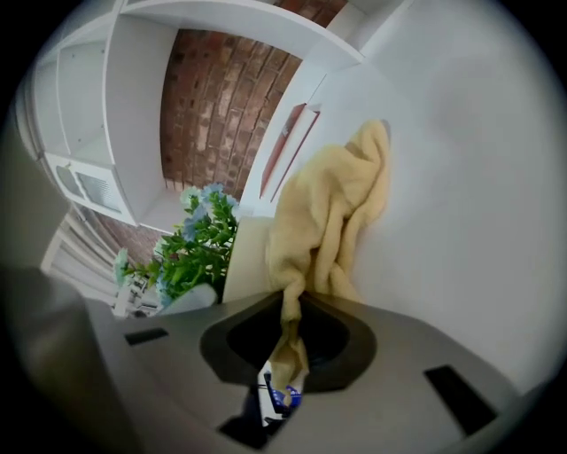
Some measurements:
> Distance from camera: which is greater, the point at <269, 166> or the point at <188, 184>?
The point at <188, 184>
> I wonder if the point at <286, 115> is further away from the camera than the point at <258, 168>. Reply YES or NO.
NO
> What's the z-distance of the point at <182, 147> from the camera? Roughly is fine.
475 millimeters
